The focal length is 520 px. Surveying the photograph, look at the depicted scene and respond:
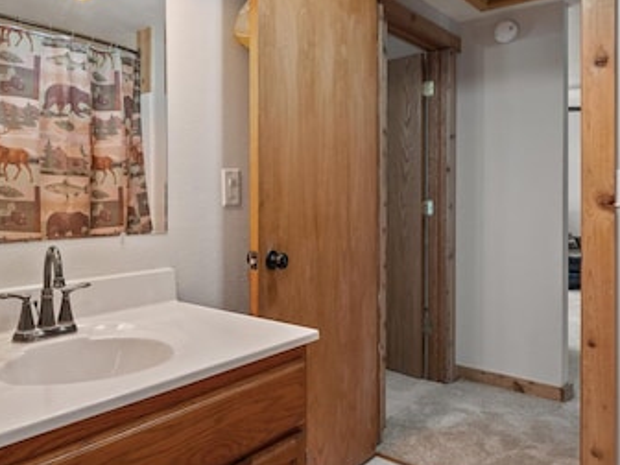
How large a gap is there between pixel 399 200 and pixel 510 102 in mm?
844

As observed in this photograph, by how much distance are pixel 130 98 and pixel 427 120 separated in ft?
7.43

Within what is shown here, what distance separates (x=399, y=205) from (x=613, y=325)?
66.0 inches

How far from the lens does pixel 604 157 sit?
74.5 inches

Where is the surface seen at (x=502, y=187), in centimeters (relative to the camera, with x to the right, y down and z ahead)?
(110, -28, 328)

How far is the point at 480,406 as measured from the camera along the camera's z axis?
10.1 ft

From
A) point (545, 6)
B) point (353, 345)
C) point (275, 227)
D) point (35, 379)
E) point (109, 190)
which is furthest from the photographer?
point (545, 6)

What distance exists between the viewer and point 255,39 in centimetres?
162

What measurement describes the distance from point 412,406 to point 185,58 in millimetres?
2251

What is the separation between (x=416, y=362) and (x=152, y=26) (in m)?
2.68

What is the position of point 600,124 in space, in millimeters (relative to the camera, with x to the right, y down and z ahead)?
(942, -365, 1889)

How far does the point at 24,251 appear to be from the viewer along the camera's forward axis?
1.26 m

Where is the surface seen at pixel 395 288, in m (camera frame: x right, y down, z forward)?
(0.52, 0.35, 3.53)

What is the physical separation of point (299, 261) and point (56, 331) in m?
0.89

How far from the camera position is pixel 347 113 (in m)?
2.12

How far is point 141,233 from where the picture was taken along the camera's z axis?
5.06 ft

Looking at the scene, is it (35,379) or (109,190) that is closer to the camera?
(35,379)

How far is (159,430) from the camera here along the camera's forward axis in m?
0.95

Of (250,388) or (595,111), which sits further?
(595,111)

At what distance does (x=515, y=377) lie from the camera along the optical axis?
10.9 ft

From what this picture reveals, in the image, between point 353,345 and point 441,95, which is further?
point 441,95

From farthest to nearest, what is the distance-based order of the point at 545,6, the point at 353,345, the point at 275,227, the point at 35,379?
the point at 545,6 > the point at 353,345 > the point at 275,227 > the point at 35,379

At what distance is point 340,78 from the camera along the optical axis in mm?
2062
